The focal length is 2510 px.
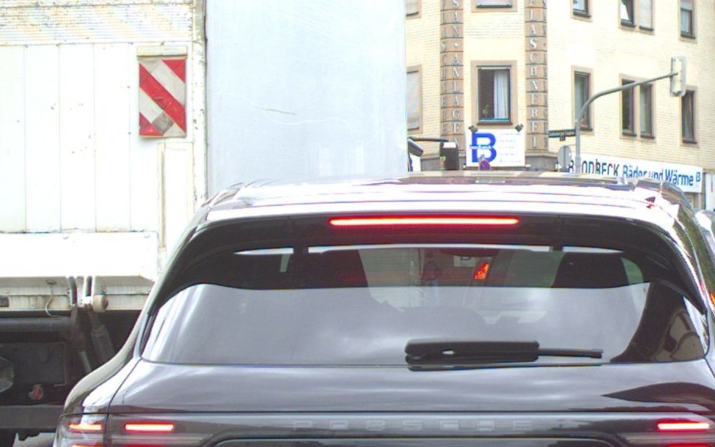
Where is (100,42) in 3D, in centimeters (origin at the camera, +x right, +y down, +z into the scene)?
(-135, -94, 1334)

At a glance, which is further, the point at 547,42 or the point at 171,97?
the point at 547,42

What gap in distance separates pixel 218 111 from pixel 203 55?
0.30 meters

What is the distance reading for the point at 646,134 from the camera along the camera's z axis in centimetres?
7293

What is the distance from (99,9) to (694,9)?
63.7 metres

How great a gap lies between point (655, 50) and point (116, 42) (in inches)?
2405

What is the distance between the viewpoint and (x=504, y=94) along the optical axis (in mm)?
74264

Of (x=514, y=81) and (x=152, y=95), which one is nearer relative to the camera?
(x=152, y=95)

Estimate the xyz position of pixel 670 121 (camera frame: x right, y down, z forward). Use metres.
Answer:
(9.33, -3.04, 74.58)

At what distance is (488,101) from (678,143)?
8.34 m

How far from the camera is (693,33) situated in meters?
75.7

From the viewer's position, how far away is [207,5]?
13.2 meters

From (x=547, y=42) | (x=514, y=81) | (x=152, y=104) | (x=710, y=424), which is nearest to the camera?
(x=710, y=424)

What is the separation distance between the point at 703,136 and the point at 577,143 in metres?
7.68

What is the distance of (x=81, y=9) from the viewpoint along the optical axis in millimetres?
13372

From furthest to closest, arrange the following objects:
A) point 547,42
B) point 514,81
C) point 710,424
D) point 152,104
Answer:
point 514,81
point 547,42
point 152,104
point 710,424

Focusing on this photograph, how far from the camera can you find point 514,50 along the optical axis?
69003mm

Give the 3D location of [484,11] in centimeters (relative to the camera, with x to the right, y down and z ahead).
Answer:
(349, -579, 6901)

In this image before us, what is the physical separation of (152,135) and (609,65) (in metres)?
58.6

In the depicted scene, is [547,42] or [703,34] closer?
[547,42]

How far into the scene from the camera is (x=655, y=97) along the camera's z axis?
7355cm

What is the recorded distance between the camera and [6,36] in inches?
528

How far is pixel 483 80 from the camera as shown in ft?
226
